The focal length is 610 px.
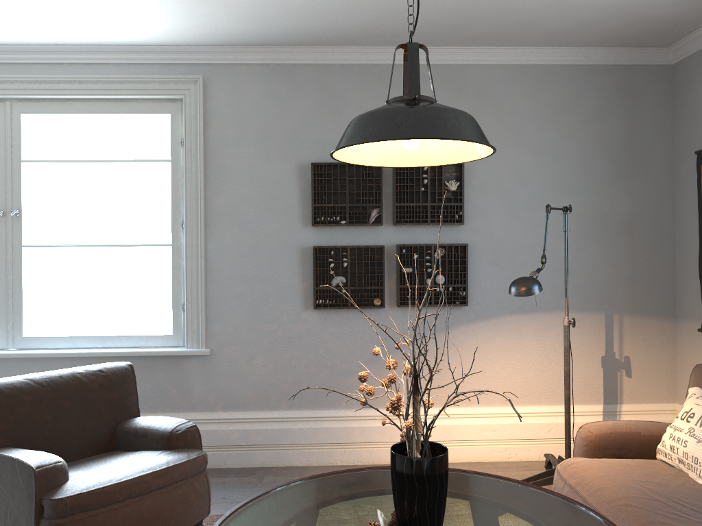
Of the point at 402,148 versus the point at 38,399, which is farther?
the point at 38,399

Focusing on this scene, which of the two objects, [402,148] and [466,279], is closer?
[402,148]

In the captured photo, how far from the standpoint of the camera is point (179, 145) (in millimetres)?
4030

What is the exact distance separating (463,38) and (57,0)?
2344 millimetres

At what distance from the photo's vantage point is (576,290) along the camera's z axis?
13.4 feet

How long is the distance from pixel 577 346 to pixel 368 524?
2.67 m

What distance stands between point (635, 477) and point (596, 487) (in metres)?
0.17

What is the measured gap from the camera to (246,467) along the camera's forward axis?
13.0 feet

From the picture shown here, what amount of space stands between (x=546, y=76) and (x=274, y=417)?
9.54ft

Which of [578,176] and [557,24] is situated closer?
[557,24]

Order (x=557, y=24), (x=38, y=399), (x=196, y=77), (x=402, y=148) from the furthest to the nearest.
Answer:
(x=196, y=77) > (x=557, y=24) > (x=38, y=399) > (x=402, y=148)

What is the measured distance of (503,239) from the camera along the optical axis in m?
4.07

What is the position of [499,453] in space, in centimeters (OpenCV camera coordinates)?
(98, 129, 403)

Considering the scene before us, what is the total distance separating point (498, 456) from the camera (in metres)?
4.03

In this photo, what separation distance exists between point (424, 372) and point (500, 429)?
2.06ft

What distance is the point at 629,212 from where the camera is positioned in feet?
13.5

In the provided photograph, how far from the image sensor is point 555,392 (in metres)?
4.08

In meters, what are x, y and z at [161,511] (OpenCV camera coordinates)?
(-0.81, 1.08, 2.59)

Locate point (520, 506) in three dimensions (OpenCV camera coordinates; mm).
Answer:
(585, 854, 2096)

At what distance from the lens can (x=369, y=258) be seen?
13.0 feet

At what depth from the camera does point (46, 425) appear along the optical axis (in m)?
2.91

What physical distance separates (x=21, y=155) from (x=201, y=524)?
2.67m

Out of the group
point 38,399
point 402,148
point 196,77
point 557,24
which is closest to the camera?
point 402,148
